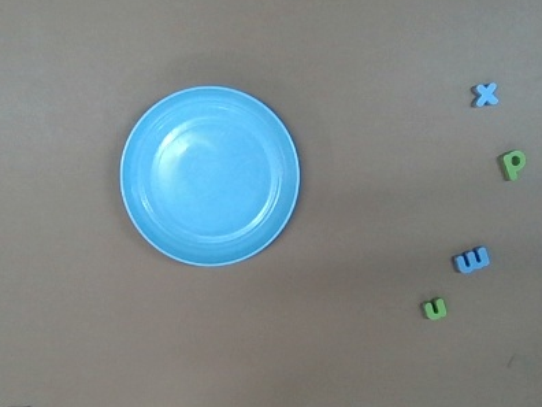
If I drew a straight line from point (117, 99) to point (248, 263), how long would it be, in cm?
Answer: Roughly 24.2 cm
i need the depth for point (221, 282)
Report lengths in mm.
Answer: Roughly 630 mm
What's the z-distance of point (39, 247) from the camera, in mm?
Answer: Roughly 602 mm
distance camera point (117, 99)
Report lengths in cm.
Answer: Roughly 59.4 cm
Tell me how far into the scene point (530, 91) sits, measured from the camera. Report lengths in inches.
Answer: Roughly 25.3 in
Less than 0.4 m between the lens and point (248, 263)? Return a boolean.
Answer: False
